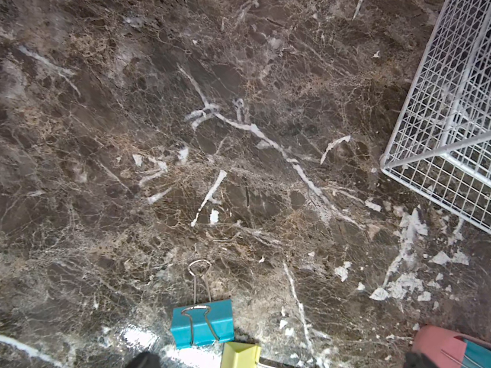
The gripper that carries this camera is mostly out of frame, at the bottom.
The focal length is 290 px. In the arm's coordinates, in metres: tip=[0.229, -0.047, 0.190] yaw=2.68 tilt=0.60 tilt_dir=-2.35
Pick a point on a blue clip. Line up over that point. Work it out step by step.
Blue clip: at (193, 332)
Spot straight below the gripper: (241, 281)
Offset right in the picture: about -0.040 m
Offset up in the picture: about -0.034 m
Picture right, in the arm's axes = (cos(yaw), sin(yaw)) = (cos(2.68), sin(2.68)) = (-0.895, 0.445)
Picture up, in the arm's axes = (-sin(yaw), cos(yaw)) = (-0.445, -0.895)
Move = offset right * picture right + offset up * picture up = -0.040 * (-0.895, 0.445) + (-0.034) * (-0.445, -0.895) = (0.051, 0.013) m
Target = tip + move = (0.229, -0.047) + (0.051, 0.013) = (0.280, -0.034) m
Length of the move = sqrt(0.051^2 + 0.013^2) = 0.053 m
Lined up to begin with (within 0.02 m)? 0.053 >= 0.02, so no
